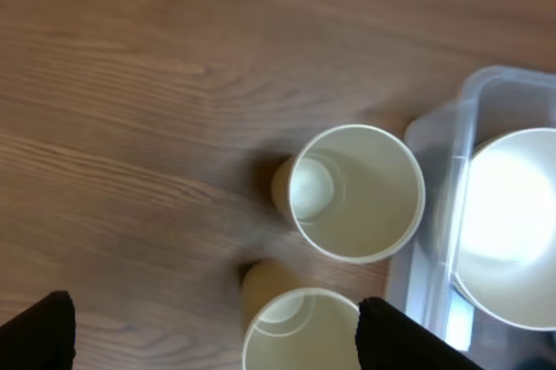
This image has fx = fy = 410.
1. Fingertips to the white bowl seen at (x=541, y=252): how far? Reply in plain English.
Measured at the fingertips, my distance to the white bowl seen at (x=541, y=252) is 44.2 cm.
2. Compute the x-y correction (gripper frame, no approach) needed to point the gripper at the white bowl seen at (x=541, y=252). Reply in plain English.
The sideways and vertical offset from the gripper's axis to the white bowl seen at (x=541, y=252) is 31.5 cm to the right and 18.0 cm down.
